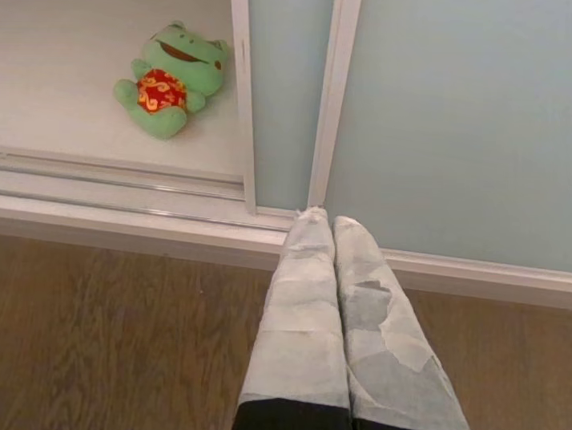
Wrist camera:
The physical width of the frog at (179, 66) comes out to 0.16 metres.
